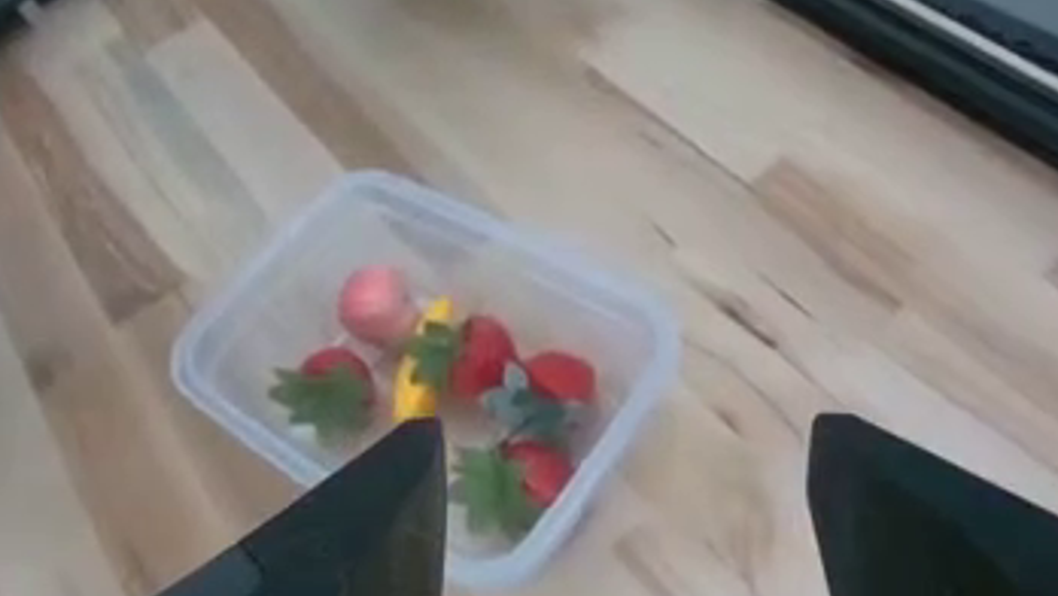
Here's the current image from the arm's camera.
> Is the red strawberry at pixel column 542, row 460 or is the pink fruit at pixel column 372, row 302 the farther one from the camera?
The pink fruit
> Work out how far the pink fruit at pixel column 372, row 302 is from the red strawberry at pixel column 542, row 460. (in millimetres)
Approximately 103 mm
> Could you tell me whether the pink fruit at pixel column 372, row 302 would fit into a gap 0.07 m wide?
Yep
